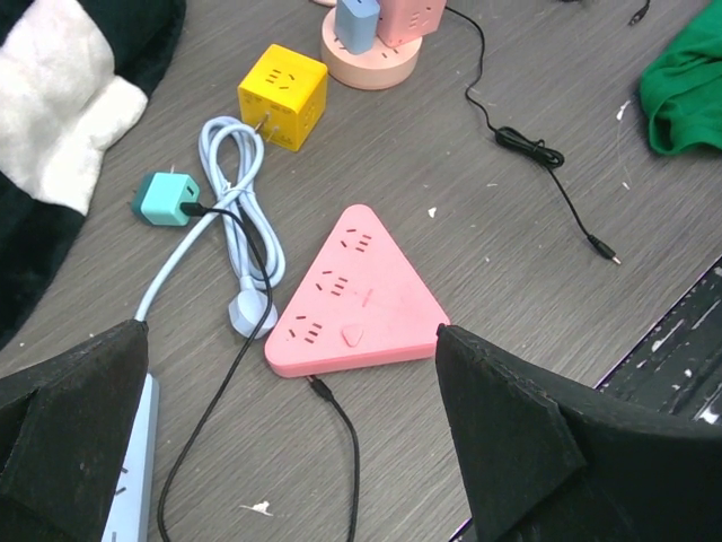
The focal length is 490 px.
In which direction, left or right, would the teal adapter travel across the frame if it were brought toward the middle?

right

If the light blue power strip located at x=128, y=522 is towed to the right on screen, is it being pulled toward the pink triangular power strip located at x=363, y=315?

yes

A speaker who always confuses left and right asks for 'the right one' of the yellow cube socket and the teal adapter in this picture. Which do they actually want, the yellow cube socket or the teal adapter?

the teal adapter

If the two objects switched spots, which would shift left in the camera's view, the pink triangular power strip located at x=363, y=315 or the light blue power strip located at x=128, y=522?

the pink triangular power strip

